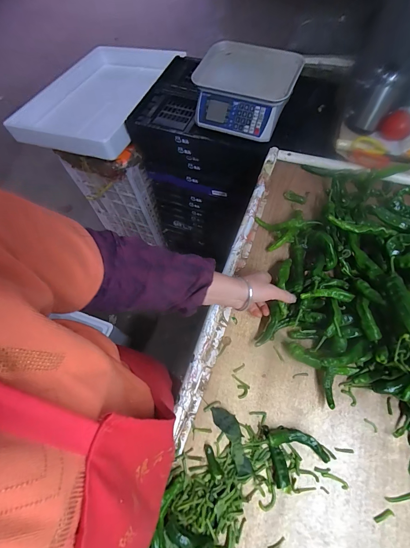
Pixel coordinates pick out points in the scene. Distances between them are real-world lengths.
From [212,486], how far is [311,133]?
911 millimetres

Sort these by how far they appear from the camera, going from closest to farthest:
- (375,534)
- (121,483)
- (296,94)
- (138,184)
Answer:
(121,483)
(375,534)
(296,94)
(138,184)

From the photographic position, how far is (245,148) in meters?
0.82

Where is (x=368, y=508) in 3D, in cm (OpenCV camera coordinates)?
(24.4, 34.6, 40.4)

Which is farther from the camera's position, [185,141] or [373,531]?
[185,141]

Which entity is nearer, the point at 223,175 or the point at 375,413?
the point at 375,413

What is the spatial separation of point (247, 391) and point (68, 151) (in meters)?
0.96

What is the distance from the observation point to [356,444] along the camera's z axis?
439mm

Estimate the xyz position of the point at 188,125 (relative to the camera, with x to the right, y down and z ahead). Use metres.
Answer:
(-0.048, -0.462, 0.853)

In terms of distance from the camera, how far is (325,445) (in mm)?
442

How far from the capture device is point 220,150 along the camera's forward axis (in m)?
0.85

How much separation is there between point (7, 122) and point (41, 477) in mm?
1235

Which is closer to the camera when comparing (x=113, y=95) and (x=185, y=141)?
(x=185, y=141)

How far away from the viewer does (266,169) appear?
682mm

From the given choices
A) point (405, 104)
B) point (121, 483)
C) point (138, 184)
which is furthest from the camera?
point (138, 184)

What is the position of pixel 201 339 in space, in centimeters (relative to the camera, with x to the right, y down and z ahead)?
(-0.6, 11.7, 50.6)

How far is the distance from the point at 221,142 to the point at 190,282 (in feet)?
1.91

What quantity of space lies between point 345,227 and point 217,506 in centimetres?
52.0

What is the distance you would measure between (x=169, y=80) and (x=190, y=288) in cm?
91.6

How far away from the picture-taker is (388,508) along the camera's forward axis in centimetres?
40.2

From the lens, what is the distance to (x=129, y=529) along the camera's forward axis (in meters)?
0.26

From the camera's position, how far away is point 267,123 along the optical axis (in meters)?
0.75

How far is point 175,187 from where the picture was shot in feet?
3.47
